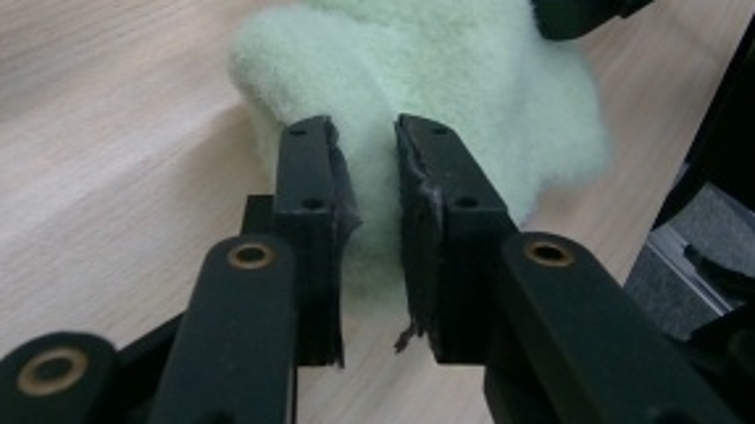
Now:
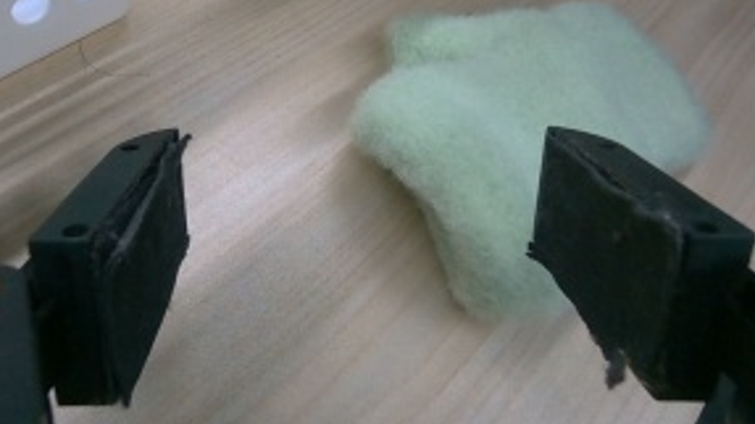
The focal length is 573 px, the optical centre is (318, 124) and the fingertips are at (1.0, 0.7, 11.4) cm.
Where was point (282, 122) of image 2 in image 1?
[115, 111]
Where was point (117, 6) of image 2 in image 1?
out of view
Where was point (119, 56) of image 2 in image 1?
out of view
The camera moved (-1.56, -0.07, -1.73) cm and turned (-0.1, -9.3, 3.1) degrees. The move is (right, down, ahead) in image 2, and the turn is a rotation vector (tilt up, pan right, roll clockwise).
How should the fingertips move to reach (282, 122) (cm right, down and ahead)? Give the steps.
Match in image 1: (115, 111)
Lens distortion: small
Corrected for the turn = (115, 111) rotated by (0.1, 9.3, -3.1) degrees = (214, 119)
Parallax in x = 214 - 282 = -68 px
Pixels from centre = 214 - 318 = -104 px
Depth = (focal length × move right - pixels from centre × move ahead) / parallax = (573 × (-1.56) - (-104) × (-1.73)) / (-68) = (-893.88 - 179.92) / (-68) = -1073.8 / (-68) = 15.8 cm
Right of the camera = (x - centre x) × depth / focal length = (282 - 318) × 15.8 / 573 = -1.0 cm
Down from the camera = (y - centre y) × depth / focal length = (122 - 124) × 15.8 / 573 = -0.1 cm
From the fingertips = (right, down, depth) - fingertips = (-1.0, -0.1, 15.8) - (1.0, 0.7, 11.4) = (-2.0, -0.8, 4.4) cm
Would the fingertips close on that exact spot? no
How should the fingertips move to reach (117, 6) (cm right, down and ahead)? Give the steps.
Match in image 1: out of view, so can't triangulate
Depth ≈ 15.3 cm
Right of the camera = (x - centre x) × depth / focal length = (117 - 318) × 15.3 / 573 = -5.4 cm
Down from the camera = (y - centre y) × depth / focal length = (6 - 124) × 15.3 / 573 = -3.2 cm
From the fingertips = (right, down, depth) - fingertips = (-5.4, -3.2, 15.3) - (1.0, 0.7, 11.4) = (-6.4, -3.9, 3.9) cm
Would the fingertips close on that exact spot? no
